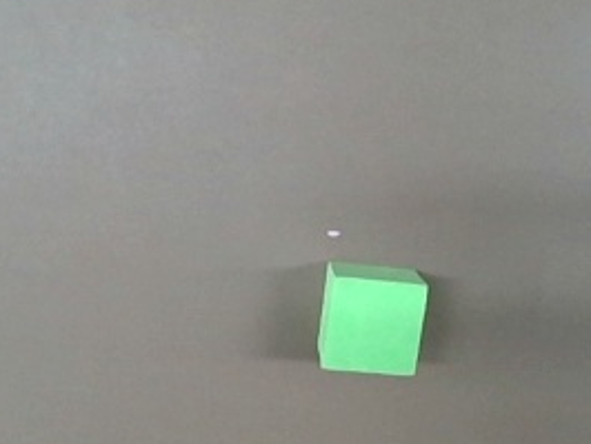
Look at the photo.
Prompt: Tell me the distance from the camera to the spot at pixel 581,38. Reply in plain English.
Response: 23.0 in, roughly.

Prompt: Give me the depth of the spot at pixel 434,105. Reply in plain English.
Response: The spot at pixel 434,105 sits about 23.2 in away.

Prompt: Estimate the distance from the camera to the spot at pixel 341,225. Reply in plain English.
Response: 23.5 in, roughly.

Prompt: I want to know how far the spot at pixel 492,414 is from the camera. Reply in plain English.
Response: That's 24.1 in.

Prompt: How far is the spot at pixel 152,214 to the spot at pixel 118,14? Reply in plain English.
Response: Roughly 5.4 in.

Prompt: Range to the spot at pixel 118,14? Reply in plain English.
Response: Its depth is about 22.8 in.

